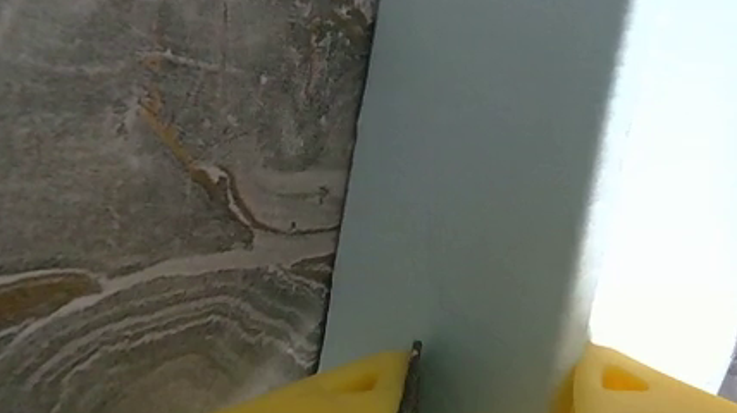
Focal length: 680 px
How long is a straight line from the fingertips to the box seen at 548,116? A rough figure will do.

~4 cm.

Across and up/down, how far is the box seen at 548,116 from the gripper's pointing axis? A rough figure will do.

1 cm right, 4 cm up.

